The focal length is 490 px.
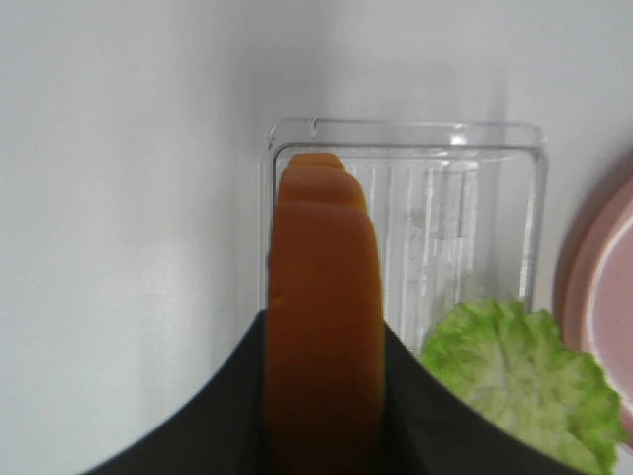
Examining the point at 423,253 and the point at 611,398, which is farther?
the point at 423,253

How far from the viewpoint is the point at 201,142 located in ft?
0.831

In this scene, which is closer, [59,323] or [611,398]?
[611,398]

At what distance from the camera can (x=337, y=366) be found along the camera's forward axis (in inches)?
2.90

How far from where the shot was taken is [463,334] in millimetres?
276

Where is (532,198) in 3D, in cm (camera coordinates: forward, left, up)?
(29.7, -13.2, 1.0)

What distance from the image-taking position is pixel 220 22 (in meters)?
0.246

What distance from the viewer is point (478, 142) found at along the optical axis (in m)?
0.284

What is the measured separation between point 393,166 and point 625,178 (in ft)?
0.502

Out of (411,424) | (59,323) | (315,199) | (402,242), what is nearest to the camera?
(411,424)

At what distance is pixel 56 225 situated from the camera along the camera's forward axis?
0.245 m

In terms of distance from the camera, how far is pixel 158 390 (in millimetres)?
267

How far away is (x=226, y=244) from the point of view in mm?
264

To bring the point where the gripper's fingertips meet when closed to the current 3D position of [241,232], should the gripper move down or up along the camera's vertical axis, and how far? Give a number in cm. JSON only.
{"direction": "up", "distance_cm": 2.3}

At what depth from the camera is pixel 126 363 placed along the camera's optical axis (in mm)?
262

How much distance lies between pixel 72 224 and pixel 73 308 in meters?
0.044

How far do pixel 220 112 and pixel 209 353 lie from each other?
0.430 feet

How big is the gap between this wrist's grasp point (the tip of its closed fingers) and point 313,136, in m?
0.163

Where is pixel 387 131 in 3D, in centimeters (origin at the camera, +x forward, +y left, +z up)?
(27.3, -4.0, 4.7)

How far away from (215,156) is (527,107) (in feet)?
0.598

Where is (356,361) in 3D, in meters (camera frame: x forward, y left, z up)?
(0.074, -0.006, -0.022)

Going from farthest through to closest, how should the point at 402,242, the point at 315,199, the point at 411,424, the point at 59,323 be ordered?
the point at 402,242
the point at 59,323
the point at 315,199
the point at 411,424

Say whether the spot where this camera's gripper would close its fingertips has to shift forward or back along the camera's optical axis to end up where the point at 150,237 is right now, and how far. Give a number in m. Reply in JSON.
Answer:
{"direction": "forward", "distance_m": 0.135}

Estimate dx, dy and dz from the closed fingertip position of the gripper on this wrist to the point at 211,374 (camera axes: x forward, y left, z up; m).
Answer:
(0.151, 0.057, -0.056)

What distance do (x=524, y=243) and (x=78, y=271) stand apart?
0.254 m

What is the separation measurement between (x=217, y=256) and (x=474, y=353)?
0.498ft

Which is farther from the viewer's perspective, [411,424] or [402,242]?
[402,242]
